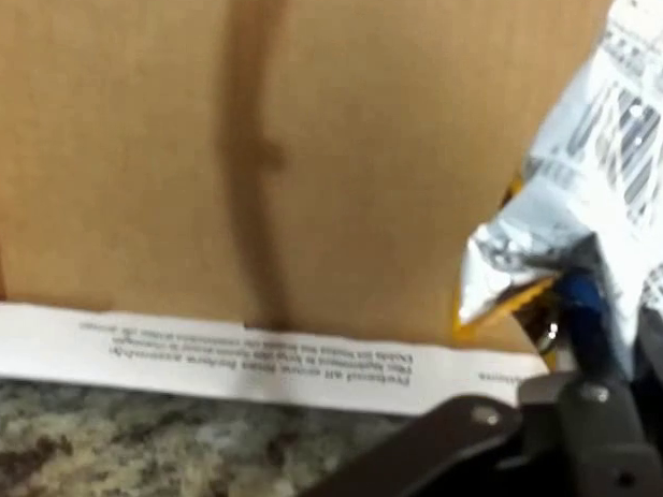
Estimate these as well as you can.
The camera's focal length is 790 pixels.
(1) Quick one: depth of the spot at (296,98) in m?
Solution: Around 0.240 m
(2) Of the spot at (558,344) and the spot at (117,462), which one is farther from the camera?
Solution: The spot at (117,462)
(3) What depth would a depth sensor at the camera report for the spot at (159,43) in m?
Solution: Around 0.241 m
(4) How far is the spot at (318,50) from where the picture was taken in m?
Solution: Around 0.235 m
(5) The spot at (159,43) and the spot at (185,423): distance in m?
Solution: Around 0.114 m
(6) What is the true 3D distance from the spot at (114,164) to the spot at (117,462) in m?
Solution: Around 0.088 m
